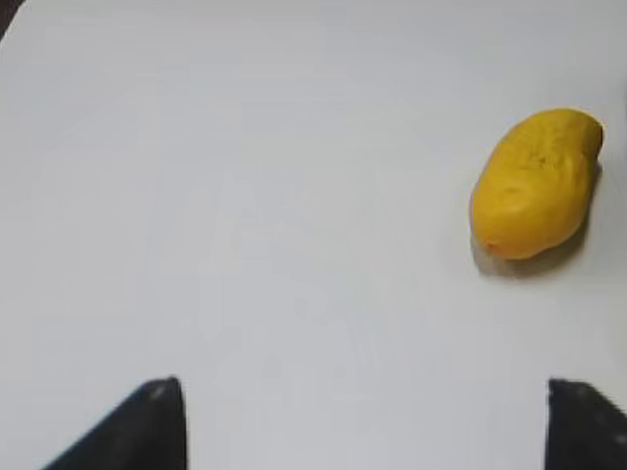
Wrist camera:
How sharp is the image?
The image is a bit soft, and the dark shapes at the bottom edge are noticeably blurry.

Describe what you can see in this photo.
A yellow, rounded object that looks like a mango lies on a plain white surface, toward the right side. Two dark, blurry gripper fingers show at the bottom edge, one on the left and one on the right. The rest of the surface in view is mostly empty.

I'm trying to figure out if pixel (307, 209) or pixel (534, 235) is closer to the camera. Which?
Pixel (534, 235)

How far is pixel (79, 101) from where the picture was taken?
61.8 centimetres

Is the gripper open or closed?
The gripper is open, with its two fingers spread wide apart.

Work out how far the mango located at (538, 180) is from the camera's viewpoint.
44.1 centimetres

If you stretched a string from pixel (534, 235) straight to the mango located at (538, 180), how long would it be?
3.1 centimetres

